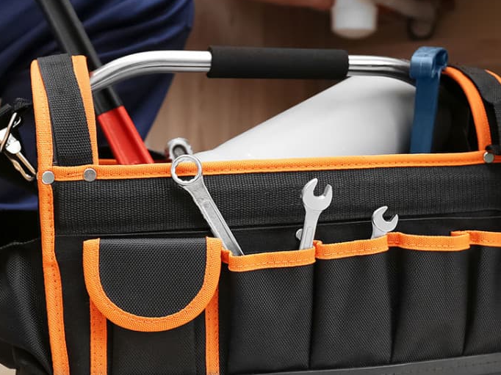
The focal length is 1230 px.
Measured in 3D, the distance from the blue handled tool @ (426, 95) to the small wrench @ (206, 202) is 25.6 cm.
